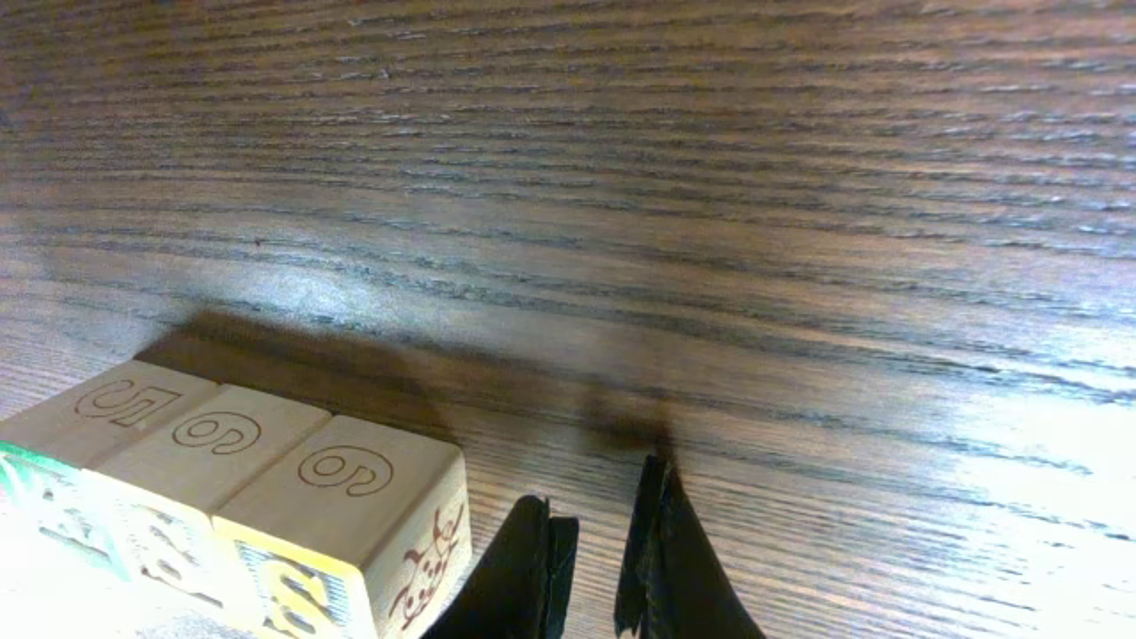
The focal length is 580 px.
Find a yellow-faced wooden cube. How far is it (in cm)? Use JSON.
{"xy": [345, 526], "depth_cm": 9.1}
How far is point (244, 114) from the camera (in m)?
0.099
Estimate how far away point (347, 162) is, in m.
0.095
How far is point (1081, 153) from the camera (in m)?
0.061
